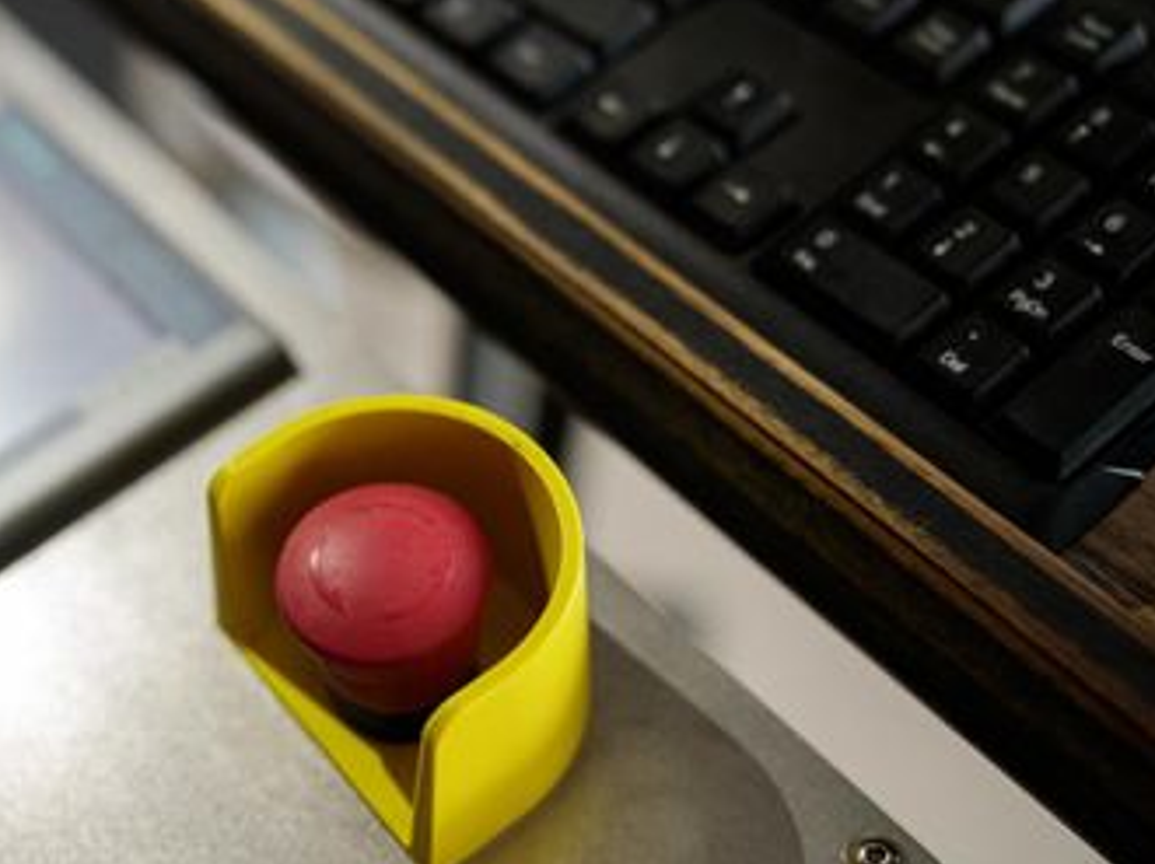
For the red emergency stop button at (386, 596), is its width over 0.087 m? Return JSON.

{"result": false}

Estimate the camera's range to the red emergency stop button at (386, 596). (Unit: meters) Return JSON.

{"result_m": 0.478}

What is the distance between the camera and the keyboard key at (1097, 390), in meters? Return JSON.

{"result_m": 0.503}

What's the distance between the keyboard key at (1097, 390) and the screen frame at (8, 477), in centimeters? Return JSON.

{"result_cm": 20.2}

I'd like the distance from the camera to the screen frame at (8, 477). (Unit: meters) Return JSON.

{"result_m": 0.541}

